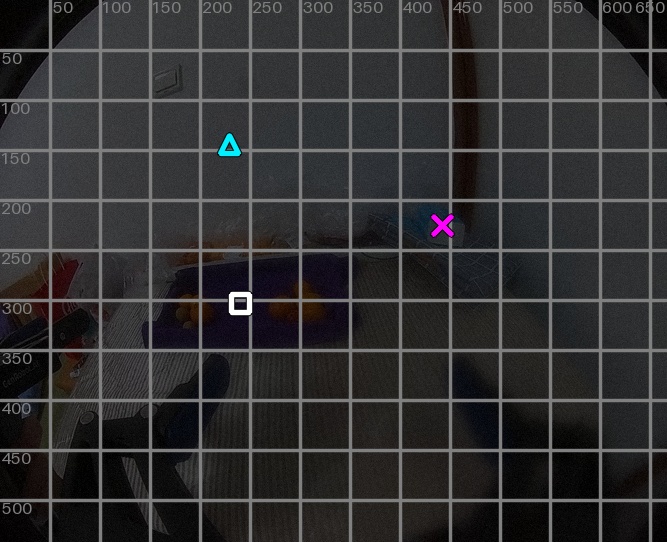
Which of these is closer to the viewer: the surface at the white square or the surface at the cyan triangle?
the surface at the white square

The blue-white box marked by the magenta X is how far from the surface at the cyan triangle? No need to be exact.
553 millimetres

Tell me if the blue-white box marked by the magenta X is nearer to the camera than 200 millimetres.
no

